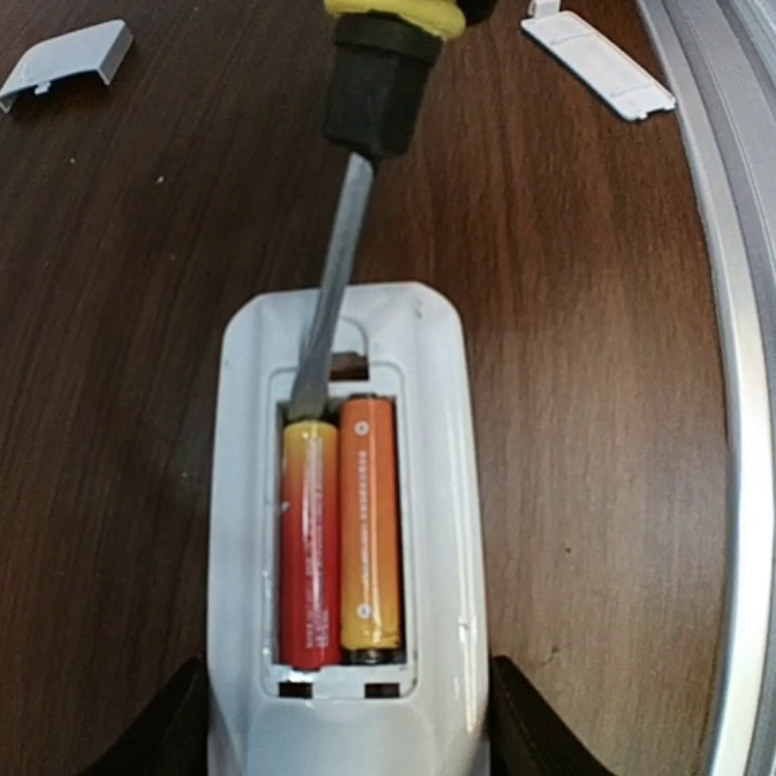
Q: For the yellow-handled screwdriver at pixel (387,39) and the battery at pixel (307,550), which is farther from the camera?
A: the battery
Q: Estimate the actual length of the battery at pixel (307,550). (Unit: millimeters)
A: approx. 42 mm
